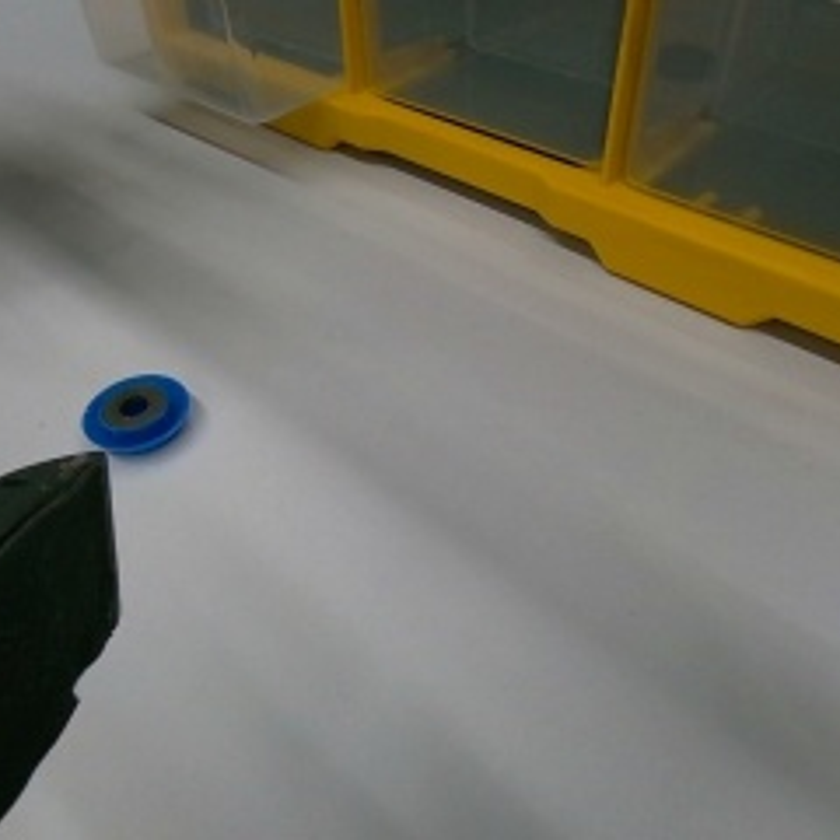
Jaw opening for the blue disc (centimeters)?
2.8cm
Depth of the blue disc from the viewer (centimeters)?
21.7cm
